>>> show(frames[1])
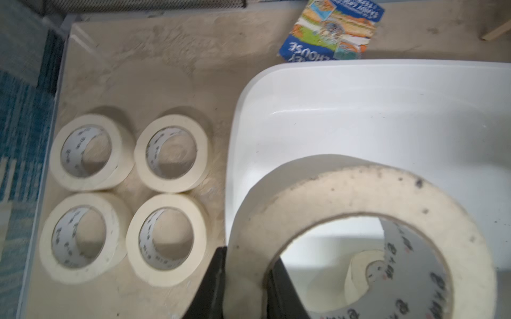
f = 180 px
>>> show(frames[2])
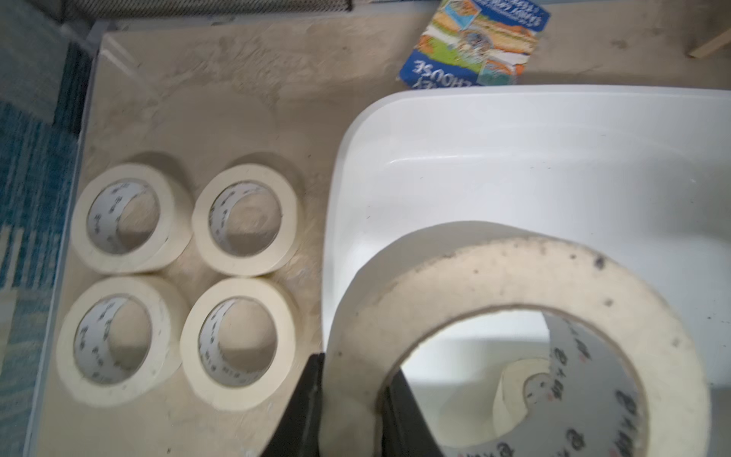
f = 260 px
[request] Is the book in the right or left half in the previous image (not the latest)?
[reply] right
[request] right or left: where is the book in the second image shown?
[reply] right
